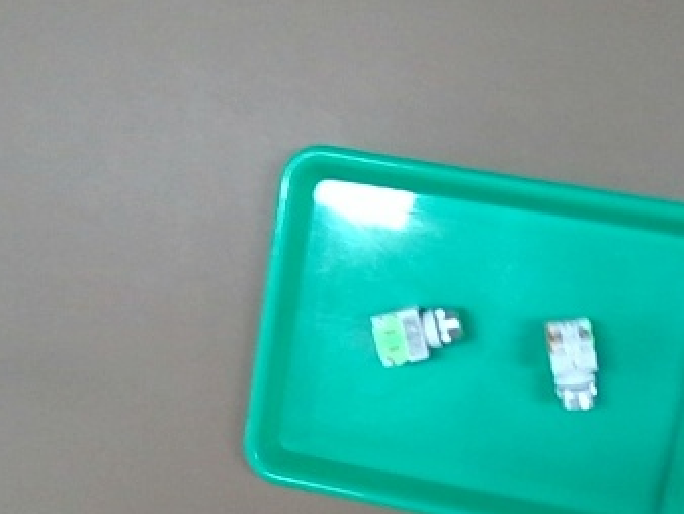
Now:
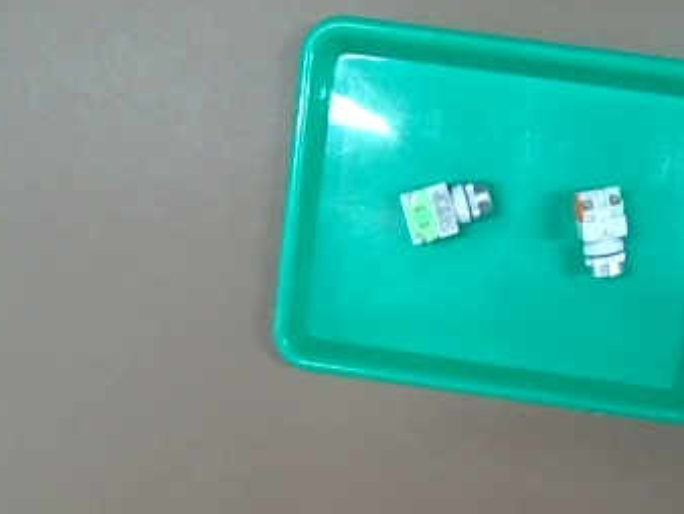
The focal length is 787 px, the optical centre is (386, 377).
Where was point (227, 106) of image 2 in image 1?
[211, 223]
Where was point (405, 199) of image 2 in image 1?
[376, 322]
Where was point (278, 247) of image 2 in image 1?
[253, 360]
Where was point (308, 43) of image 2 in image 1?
[290, 168]
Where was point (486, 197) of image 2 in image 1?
[456, 323]
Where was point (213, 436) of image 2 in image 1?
out of view
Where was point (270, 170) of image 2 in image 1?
[249, 286]
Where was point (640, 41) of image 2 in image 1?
[615, 177]
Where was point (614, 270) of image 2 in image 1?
[584, 402]
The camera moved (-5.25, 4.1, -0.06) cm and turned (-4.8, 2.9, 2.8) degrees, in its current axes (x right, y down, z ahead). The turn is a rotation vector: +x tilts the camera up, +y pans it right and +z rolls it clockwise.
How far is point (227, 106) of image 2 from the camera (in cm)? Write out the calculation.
In image 1: (211, 223)
Lens distortion: small
Corrected for the turn = (211, 223) rotated by (4.8, -2.9, -2.8) degrees = (155, 161)
Parallax in x = 155 - 227 = -72 px
Pixels from centre = 155 - 386 = -231 px
Depth = (focal length * move right - pixels from centre * move ahead) / parallax = (787 * (-5.25) - (-231) * (-0.06)) / (-72) = (-4131.75 - 13.86) / (-72) = -4145.61 / (-72) = 57.6 cm
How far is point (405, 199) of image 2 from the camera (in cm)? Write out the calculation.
In image 1: (376, 322)
Lens distortion: small
Corrected for the turn = (376, 322) rotated by (4.8, -2.9, -2.8) degrees = (331, 257)
Parallax in x = 331 - 405 = -74 px
Pixels from centre = 331 - 386 = -55 px
Depth = (focal length * move right - pixels from centre * move ahead) / parallax = (787 * (-5.25) - (-55) * (-0.06)) / (-74) = (-4131.75 - 3.3) / (-74) = -4135.05 / (-74) = 55.9 cm
